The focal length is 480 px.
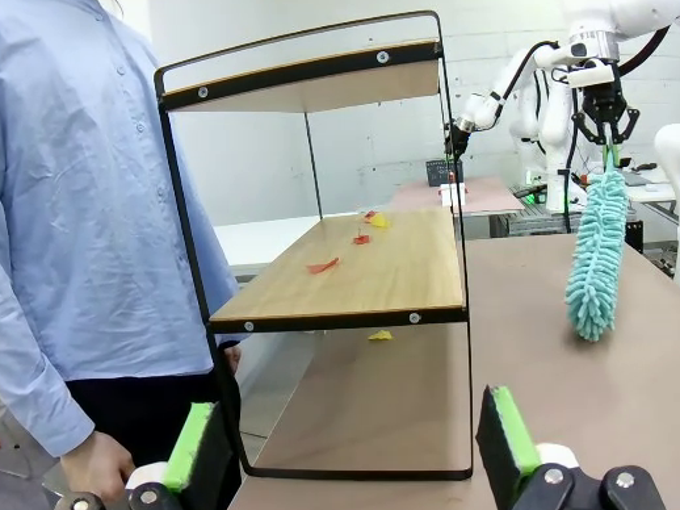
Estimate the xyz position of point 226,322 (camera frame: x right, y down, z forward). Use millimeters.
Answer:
(-89, 53, 362)

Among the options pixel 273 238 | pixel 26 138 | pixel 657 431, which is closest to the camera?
pixel 657 431

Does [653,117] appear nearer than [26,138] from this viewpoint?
No

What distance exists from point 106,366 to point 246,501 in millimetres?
256

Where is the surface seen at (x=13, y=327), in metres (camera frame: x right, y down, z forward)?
(-0.334, 0.074, 0.404)

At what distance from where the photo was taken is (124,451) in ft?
1.605

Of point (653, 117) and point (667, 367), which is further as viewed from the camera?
point (653, 117)

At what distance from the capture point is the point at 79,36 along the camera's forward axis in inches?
19.46

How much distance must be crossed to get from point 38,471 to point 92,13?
1921 mm

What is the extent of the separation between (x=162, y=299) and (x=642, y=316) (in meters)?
0.662

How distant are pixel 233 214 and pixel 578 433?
2.170 m

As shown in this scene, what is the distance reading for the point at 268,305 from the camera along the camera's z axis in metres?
0.381

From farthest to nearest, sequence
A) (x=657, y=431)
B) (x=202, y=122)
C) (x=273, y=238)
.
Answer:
(x=202, y=122) > (x=273, y=238) > (x=657, y=431)

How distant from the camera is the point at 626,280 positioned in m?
0.726

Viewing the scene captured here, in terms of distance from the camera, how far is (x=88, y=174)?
485 mm

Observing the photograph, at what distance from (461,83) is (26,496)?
11.840 ft

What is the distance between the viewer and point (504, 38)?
312.9cm

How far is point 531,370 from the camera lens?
51.9 cm

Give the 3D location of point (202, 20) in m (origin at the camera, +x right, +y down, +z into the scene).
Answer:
(-0.695, -1.219, 2.188)

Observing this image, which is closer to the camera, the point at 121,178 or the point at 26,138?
the point at 26,138

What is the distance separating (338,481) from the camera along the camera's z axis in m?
0.389

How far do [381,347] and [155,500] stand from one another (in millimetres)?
553

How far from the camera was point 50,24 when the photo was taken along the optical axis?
17.89 inches
